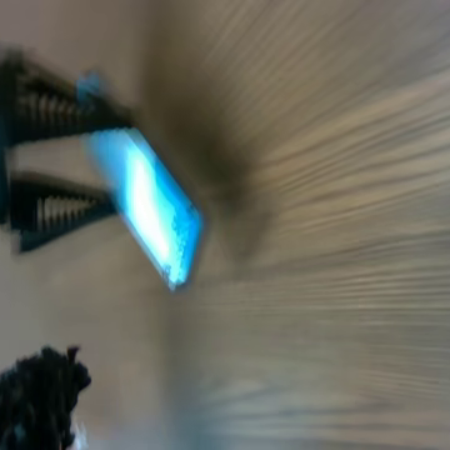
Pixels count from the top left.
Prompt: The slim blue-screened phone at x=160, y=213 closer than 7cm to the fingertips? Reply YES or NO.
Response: NO

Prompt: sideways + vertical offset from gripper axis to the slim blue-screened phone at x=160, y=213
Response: left: 7.3cm / down: 2.8cm

